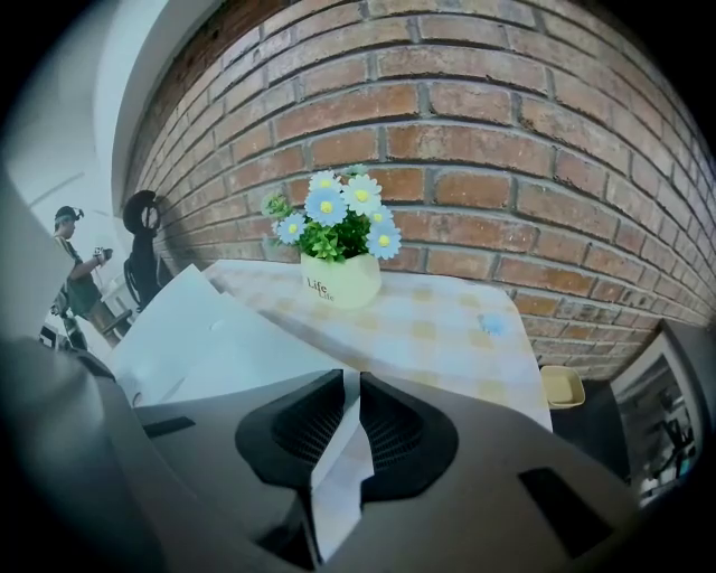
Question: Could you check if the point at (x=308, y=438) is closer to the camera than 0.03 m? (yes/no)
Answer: No.

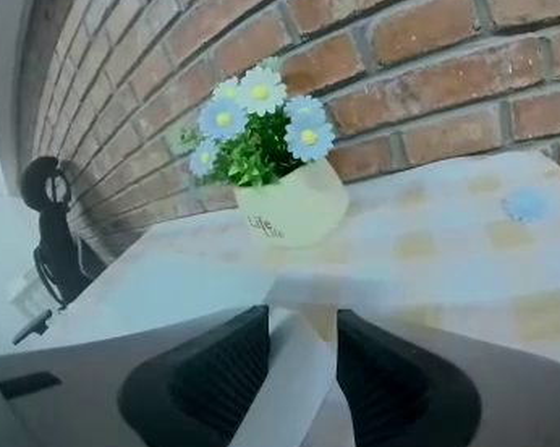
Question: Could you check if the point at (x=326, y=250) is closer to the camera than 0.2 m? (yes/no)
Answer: No.

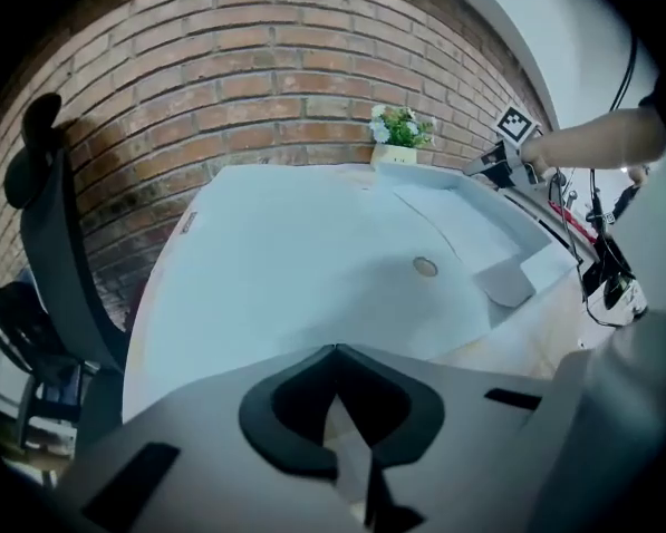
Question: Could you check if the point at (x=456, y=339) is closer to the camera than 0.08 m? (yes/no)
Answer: No.

